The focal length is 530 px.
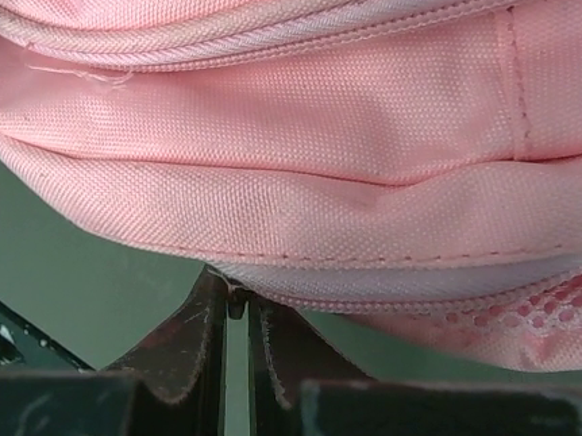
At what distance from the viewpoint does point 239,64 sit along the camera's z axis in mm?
106

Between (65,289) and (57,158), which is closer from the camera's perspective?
(57,158)

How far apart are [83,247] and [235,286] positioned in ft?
0.355

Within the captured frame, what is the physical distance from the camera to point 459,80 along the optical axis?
95mm

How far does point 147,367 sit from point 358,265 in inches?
1.64

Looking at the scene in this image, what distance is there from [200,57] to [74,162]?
0.033m

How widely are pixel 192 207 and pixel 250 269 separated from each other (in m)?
0.016

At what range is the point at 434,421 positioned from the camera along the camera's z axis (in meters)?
0.034

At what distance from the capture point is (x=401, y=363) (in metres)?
0.164

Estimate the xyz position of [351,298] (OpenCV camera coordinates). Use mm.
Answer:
(12, 16, 105)

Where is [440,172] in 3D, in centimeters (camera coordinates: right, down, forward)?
(2.8, -0.9, 9.9)

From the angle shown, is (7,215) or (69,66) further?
(7,215)

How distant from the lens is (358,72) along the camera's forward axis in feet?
0.325

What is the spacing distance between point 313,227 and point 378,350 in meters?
0.080

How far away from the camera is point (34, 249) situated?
212 mm

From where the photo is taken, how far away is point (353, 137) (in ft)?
0.328

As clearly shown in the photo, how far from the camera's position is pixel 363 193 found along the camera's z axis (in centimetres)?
10.0

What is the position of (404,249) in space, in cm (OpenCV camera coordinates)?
(2.0, 0.6, 9.8)

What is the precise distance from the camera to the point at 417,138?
9.9cm

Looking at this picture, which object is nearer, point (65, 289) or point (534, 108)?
point (534, 108)

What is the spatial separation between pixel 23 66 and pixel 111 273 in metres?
0.101
